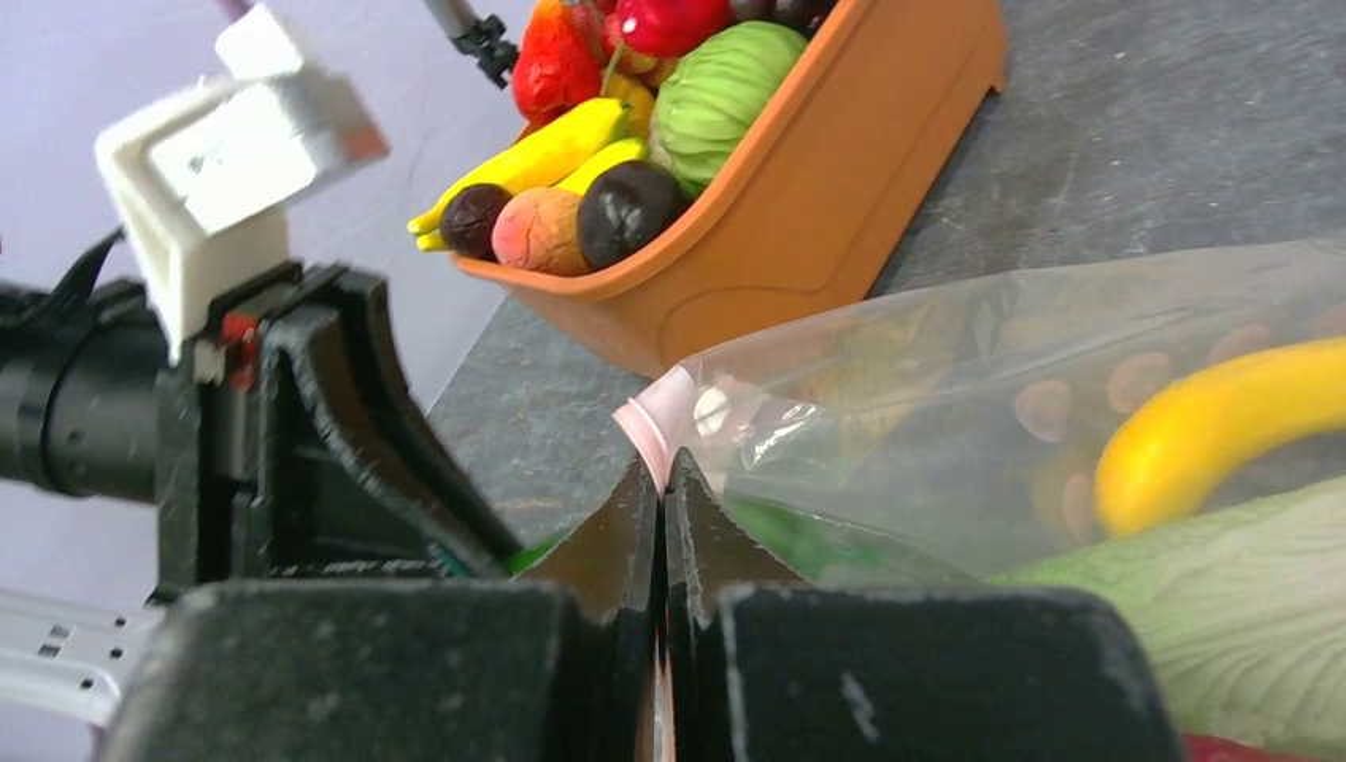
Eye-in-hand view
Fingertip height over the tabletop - 228 millimeters
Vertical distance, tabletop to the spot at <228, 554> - 257 millimeters
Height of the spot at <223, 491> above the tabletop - 269 millimeters
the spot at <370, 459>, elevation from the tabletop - 248 millimeters
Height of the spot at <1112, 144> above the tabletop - 0 millimeters
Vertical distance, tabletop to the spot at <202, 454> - 280 millimeters
